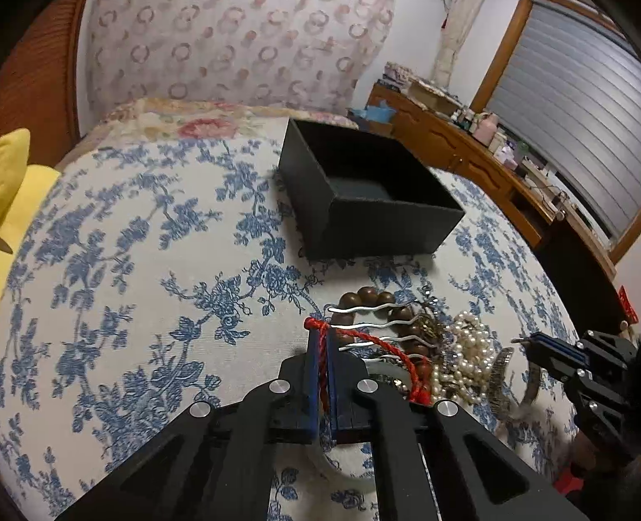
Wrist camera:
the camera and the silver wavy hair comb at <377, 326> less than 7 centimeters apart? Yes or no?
no
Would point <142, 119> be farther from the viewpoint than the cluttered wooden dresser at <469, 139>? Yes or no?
no
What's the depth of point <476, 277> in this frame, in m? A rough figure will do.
0.23 meters
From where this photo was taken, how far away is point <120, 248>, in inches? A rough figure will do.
6 inches
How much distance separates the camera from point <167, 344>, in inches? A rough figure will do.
5 inches
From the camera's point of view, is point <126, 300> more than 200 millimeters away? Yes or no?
no
